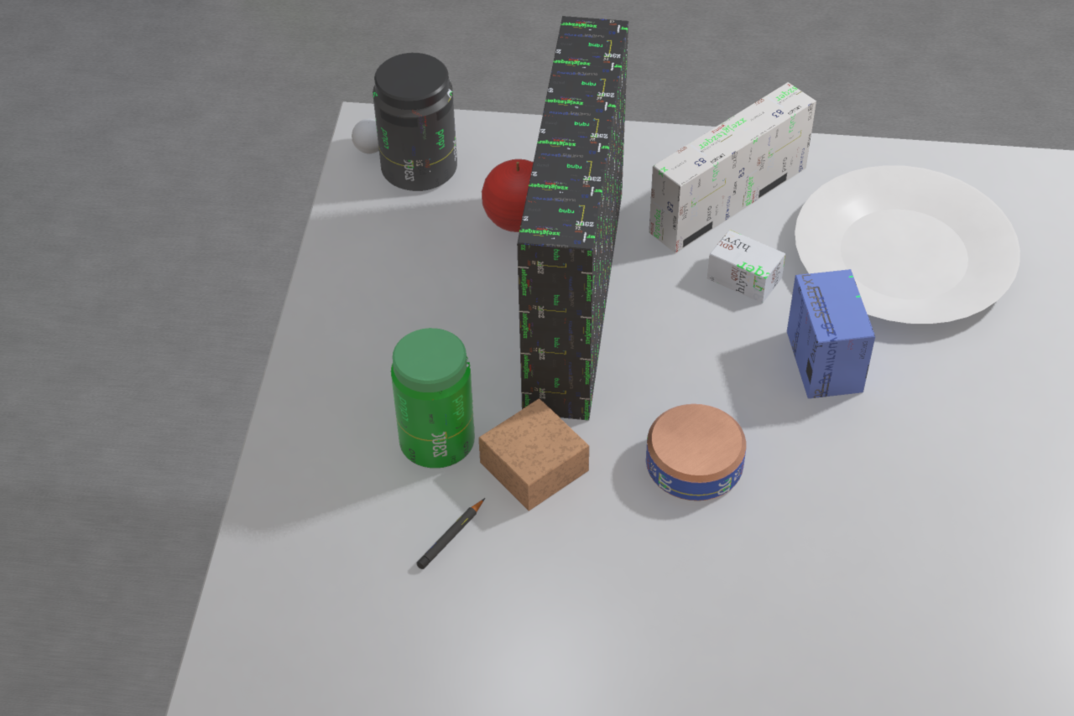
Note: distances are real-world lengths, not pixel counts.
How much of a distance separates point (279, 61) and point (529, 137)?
3.958 ft

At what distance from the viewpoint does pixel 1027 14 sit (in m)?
2.885

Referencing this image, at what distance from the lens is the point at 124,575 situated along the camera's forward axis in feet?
7.058

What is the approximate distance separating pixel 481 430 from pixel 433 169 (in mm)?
312

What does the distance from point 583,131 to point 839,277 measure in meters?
0.272

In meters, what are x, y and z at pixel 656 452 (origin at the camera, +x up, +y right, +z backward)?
(-0.080, 0.102, -1.416)

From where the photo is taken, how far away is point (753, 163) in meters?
1.617

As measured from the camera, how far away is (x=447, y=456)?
4.707 feet

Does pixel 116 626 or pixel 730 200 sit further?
pixel 116 626

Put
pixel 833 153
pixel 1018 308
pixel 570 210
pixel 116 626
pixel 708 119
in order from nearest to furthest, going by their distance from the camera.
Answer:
pixel 570 210, pixel 1018 308, pixel 833 153, pixel 116 626, pixel 708 119

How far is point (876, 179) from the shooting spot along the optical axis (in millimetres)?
1660

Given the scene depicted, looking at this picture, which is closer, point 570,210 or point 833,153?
point 570,210

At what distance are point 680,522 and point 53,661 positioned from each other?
100.6cm

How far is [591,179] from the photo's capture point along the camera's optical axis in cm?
137.1

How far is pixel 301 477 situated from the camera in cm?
144.7

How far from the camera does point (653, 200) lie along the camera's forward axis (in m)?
1.600

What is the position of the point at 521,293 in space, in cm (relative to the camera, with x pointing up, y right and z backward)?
(5.3, -1.3, -136.8)
